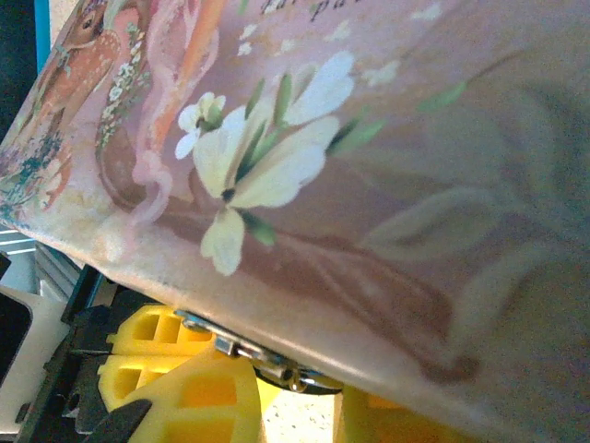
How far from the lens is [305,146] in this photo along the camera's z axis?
2.61 inches

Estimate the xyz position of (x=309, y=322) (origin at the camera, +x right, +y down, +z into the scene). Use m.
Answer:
(0.002, 0.015, 0.056)

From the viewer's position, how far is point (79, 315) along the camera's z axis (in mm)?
148

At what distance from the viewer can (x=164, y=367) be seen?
12.5 cm

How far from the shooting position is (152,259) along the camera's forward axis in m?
0.07

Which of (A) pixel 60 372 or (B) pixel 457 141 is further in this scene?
(A) pixel 60 372

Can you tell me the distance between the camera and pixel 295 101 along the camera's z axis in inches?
2.81

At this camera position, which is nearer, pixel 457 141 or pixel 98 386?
pixel 457 141

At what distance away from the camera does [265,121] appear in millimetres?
73

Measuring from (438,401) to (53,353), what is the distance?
0.515 feet

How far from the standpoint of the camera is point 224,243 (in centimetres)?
6.8

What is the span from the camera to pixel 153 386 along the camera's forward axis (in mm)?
66

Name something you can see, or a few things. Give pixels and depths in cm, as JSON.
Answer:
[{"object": "flowered tin lid", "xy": [369, 138], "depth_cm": 6.1}]

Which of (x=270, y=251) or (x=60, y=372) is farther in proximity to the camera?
(x=60, y=372)

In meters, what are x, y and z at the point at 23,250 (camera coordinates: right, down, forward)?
(-0.445, 0.041, 0.583)

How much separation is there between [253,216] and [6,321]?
0.378ft
